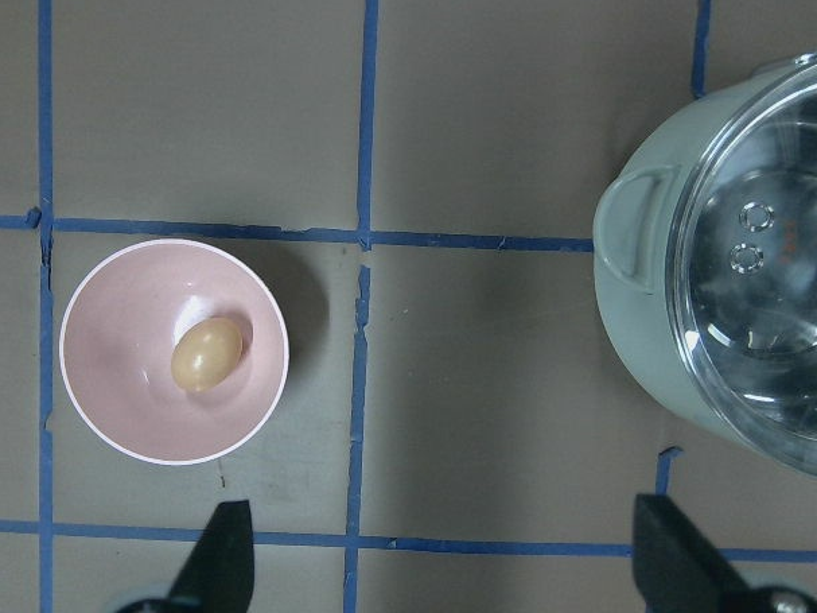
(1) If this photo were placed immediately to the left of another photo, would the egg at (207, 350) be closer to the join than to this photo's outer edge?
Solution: no
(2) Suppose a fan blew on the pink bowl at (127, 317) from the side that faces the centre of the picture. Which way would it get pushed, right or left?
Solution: left
